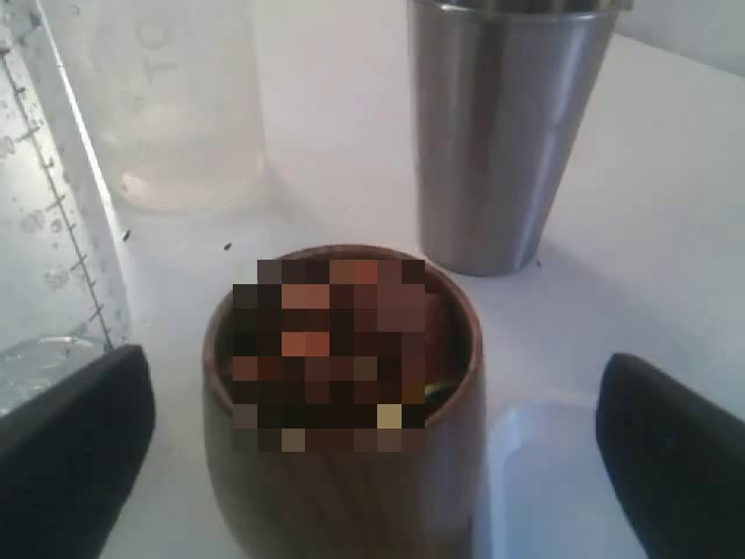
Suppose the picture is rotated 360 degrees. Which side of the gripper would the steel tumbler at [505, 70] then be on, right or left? right
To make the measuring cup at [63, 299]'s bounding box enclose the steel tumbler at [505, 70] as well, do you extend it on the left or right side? right
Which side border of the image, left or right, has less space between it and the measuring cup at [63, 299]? left
